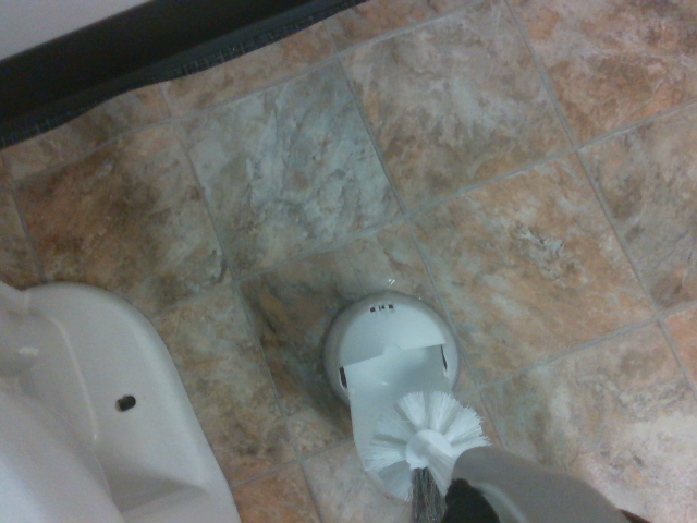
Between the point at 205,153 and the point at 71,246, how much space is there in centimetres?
17.9

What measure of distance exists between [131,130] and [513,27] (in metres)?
0.445

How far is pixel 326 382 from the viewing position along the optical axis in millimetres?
696

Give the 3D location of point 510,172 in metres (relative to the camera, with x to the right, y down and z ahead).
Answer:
(0.174, -0.091, 0.722)

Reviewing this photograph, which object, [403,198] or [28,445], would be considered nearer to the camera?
[28,445]

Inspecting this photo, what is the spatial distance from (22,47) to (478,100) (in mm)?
476

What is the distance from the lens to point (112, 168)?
0.744 meters

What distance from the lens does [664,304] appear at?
0.690 metres

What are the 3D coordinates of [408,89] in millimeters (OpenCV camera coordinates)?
(66, -186, 742)

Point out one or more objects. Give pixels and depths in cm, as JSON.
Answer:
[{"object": "small round white brush holder", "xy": [391, 349], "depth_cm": 50.6}]

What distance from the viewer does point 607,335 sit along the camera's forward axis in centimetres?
68.8

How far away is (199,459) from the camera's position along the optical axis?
0.673 metres

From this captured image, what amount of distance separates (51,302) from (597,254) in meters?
0.580

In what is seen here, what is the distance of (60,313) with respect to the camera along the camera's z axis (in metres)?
0.705

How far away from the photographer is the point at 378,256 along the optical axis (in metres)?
0.715

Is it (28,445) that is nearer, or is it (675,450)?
(28,445)

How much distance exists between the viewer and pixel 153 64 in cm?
75.7
